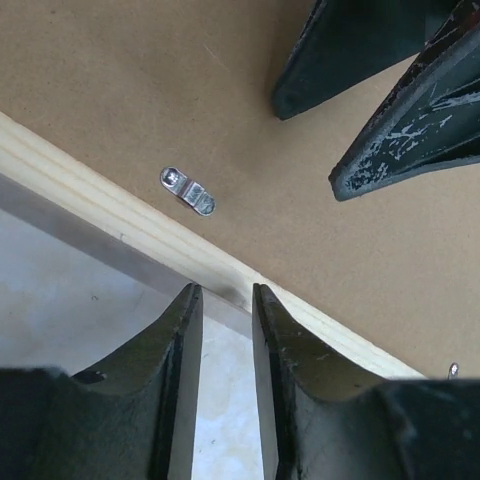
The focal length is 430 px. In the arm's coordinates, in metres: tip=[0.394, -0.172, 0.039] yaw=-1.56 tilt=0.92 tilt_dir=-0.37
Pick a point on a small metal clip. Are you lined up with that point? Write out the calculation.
Small metal clip: at (186, 189)
Spot straight below the gripper: (222, 294)
Gap right in the picture ≈ -0.011 m
Gap up in the picture ≈ 0.037 m
Picture right, in the arm's axes = (cos(yaw), sin(yaw)) = (cos(-1.56), sin(-1.56)) = (0.011, -1.000)
Picture up, in the arm's axes = (-sin(yaw), cos(yaw)) = (1.000, 0.011)
Move = gap right × picture right + gap up × picture up = -0.011 × (0.011, -1.000) + 0.037 × (1.000, 0.011) = (0.037, 0.011) m
New position = tip + move = (0.394, -0.172) + (0.037, 0.011) = (0.431, -0.161) m
Length of the move = √(0.037² + 0.011²) = 0.039 m
Lined up (within 0.02 m)? 0.039 ≥ 0.02, so no
